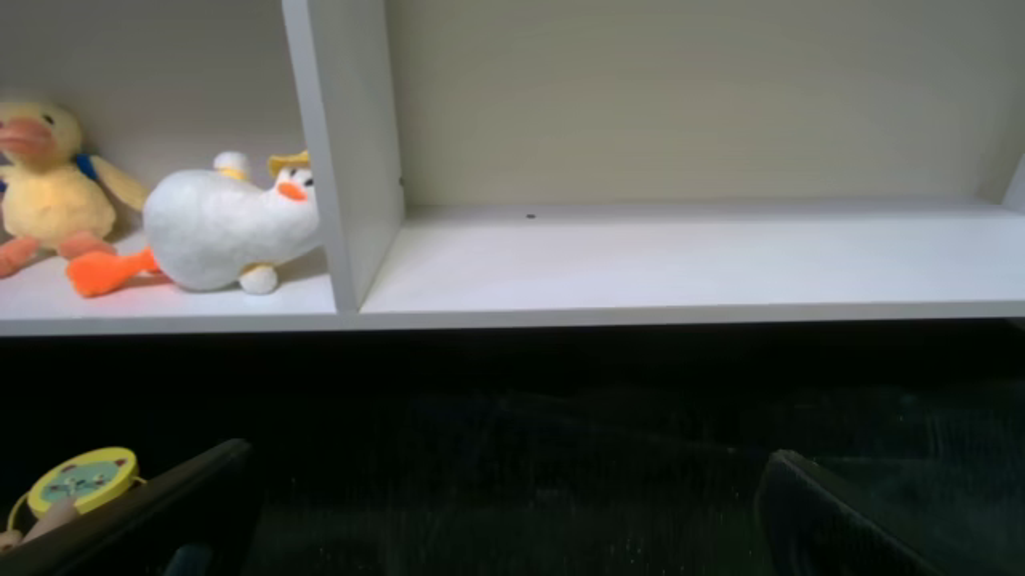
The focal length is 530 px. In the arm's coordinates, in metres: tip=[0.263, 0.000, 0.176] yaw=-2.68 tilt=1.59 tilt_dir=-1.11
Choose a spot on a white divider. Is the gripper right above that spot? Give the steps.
White divider: at (346, 160)
Going straight down, the gripper lands: below the picture
Offset right in the picture ≈ -0.098 m
Offset up in the picture ≈ 0.226 m
Picture right, in the arm's axes = (cos(yaw), sin(yaw)) = (cos(-2.68), sin(-2.68)) = (-0.895, -0.445)
Picture up, in the arm's axes = (-sin(yaw), cos(yaw)) = (0.445, -0.895)
Move = offset right × picture right + offset up × picture up = -0.098 × (-0.895, -0.445) + 0.226 × (0.445, -0.895) = (0.188, -0.159) m
New position = tip + move = (0.263, 0.000) + (0.188, -0.159) = (0.451, -0.159) m
Length of the move = √(0.188² + (-0.159)²) = 0.246 m
Lined up (within 0.02 m)? 0.246 ≥ 0.02, so no
